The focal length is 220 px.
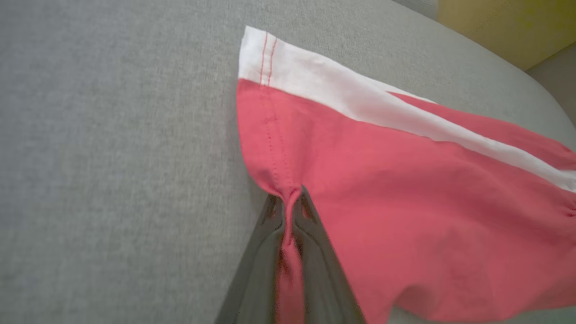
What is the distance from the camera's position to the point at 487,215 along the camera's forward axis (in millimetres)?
150

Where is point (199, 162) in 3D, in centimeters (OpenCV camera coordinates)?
(-4.5, -0.5, 11.1)

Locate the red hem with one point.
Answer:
[288, 216]

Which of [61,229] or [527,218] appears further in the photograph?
[527,218]

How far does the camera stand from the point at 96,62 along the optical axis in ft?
0.362

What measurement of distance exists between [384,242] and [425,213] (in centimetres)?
4.0

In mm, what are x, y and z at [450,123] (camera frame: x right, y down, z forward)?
(121, -36, 160)

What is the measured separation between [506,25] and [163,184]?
0.715 metres

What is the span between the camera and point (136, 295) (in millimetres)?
87

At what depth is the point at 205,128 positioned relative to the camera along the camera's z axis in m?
0.118

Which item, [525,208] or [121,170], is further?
[525,208]

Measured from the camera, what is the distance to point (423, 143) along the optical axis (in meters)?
0.150

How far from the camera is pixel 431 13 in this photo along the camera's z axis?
1.586 feet

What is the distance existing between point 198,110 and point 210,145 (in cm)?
2.2

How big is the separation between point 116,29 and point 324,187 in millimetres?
149

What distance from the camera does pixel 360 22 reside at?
210mm

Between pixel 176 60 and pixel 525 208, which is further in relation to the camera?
pixel 525 208

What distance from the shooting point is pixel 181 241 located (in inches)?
3.87
